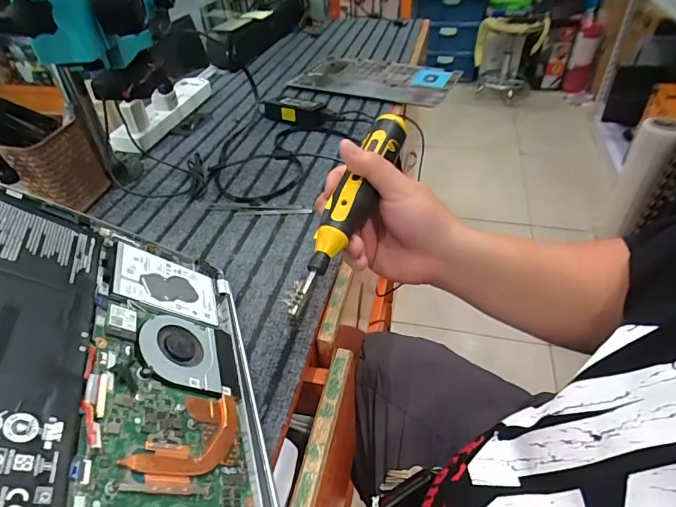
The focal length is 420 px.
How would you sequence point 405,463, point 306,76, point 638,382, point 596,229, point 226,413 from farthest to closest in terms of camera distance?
1. point 596,229
2. point 306,76
3. point 405,463
4. point 226,413
5. point 638,382

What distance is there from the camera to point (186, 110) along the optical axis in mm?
772

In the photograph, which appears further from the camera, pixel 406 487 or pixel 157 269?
pixel 406 487

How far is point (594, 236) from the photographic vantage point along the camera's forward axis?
5.502 ft

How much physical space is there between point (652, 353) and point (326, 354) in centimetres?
26.1

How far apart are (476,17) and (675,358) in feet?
7.258

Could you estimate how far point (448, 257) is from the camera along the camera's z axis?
0.342 meters

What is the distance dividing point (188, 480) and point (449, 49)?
2420 mm

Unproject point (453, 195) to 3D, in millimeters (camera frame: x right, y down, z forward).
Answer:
(521, -260, 1903)

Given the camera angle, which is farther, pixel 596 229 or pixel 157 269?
pixel 596 229

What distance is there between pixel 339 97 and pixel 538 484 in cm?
72.6

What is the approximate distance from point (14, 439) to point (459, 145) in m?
1.976

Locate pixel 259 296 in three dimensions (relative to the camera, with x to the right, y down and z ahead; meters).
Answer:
(-0.083, 0.046, 0.450)

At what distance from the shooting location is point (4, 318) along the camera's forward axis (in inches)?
10.32

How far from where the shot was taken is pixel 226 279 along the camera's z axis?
461 millimetres

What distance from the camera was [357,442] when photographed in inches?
21.58

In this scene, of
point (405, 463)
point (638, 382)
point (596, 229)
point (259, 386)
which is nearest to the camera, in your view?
point (638, 382)

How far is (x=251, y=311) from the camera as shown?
17.14 inches

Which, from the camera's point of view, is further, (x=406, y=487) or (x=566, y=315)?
(x=406, y=487)

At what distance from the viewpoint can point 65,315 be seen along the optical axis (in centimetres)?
29.3

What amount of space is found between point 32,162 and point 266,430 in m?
0.423

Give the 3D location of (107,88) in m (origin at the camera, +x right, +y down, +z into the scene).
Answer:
(-0.289, -0.207, 0.530)

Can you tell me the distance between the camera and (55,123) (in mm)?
547
